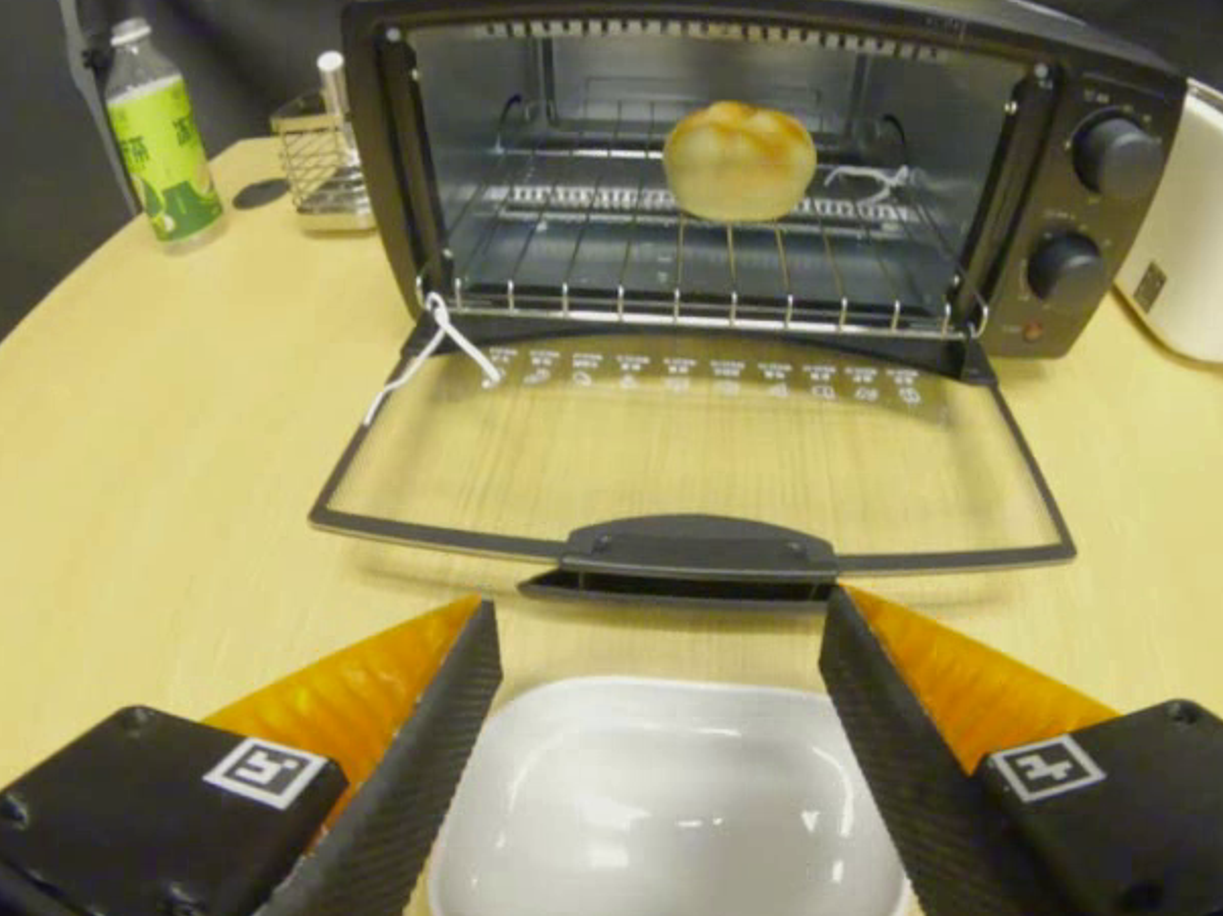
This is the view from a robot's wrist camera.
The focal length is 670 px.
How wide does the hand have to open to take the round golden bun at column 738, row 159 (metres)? 0.066 metres
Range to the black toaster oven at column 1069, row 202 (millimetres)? 227 millimetres
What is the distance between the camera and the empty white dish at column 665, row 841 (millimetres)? 144 millimetres
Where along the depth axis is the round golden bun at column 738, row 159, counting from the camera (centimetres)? 26.8 centimetres
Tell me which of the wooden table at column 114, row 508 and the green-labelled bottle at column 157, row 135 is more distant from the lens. the green-labelled bottle
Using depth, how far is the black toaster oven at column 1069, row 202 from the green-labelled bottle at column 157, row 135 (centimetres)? 52.3 centimetres
